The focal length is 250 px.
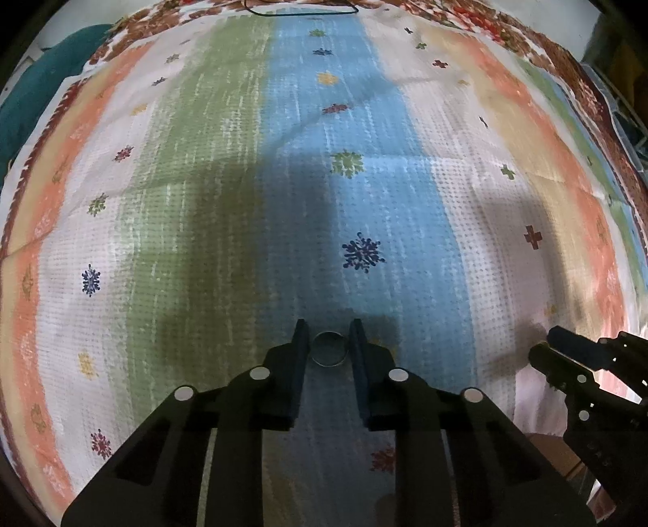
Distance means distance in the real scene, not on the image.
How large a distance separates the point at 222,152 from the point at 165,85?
158mm

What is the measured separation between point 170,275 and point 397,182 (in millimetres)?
149

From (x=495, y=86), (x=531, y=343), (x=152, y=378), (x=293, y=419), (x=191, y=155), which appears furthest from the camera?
(x=495, y=86)

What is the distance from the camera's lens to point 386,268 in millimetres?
133

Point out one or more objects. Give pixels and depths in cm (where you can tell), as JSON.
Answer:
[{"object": "thin dark cord", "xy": [278, 15]}, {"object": "patterned cloth", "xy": [364, 121], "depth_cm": 16.0}, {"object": "teal cushion", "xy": [36, 89]}, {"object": "silver ring", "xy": [329, 348]}]

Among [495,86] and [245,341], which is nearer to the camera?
[245,341]

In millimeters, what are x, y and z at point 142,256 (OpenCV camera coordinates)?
(-115, -7, 123)

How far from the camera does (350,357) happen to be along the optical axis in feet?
0.391

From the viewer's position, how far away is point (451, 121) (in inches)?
6.52

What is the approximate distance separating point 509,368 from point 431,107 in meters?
0.210

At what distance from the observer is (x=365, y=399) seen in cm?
7.2

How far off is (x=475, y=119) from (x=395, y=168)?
11.9 cm

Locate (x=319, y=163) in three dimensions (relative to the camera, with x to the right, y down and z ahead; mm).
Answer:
(-5, -66, 148)

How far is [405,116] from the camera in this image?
16.4 centimetres

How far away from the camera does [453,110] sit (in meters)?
0.169

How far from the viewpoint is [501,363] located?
0.119 metres

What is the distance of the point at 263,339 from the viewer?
118 mm

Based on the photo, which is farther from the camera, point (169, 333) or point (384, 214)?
point (384, 214)
